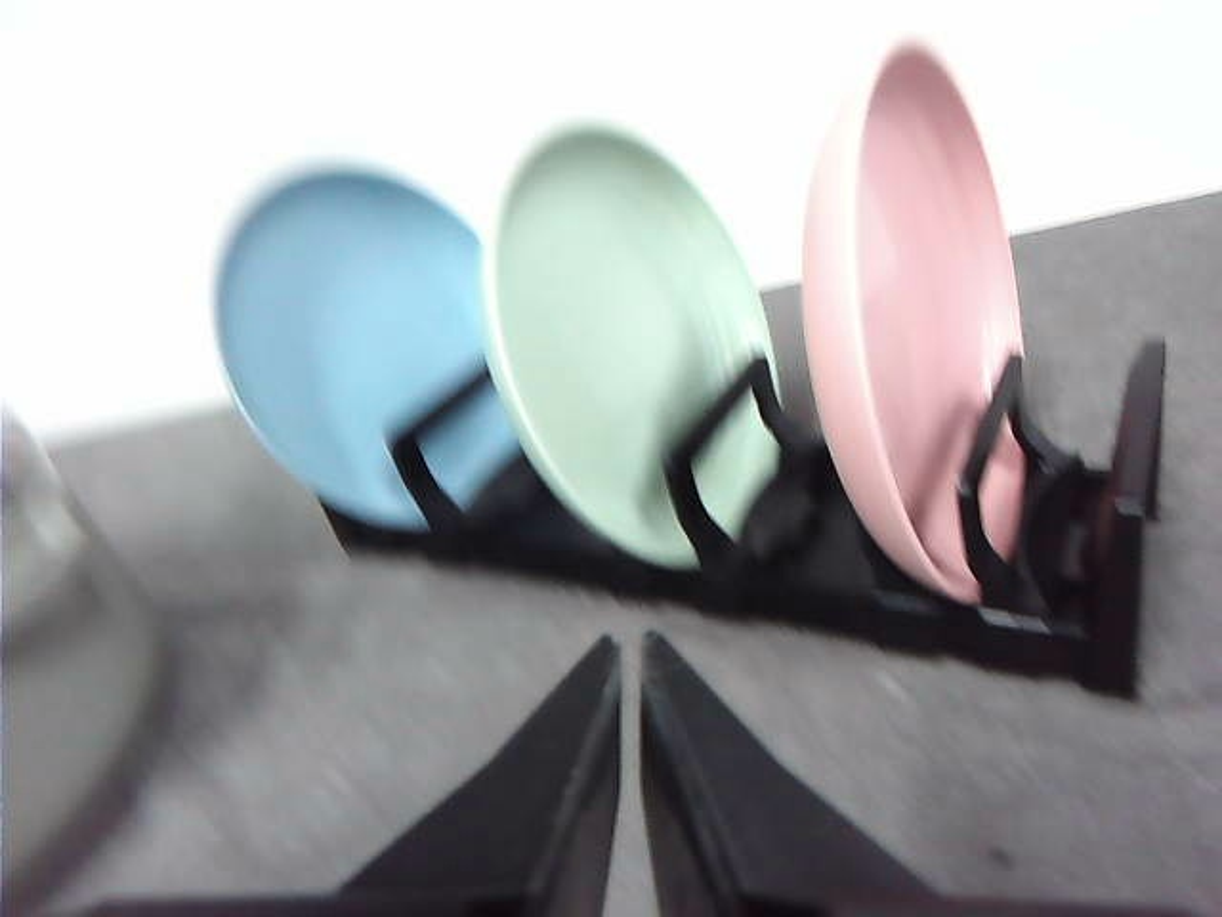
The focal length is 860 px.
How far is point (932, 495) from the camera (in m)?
0.349
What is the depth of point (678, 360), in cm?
43.8
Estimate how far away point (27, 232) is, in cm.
74.2
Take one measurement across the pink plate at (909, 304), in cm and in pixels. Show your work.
Actual size ≈ 17.5 cm
Edge pixels: (883, 63), (942, 589)
Size in the image = √((942 − 883)² + (589 − 63)²) = 529 px
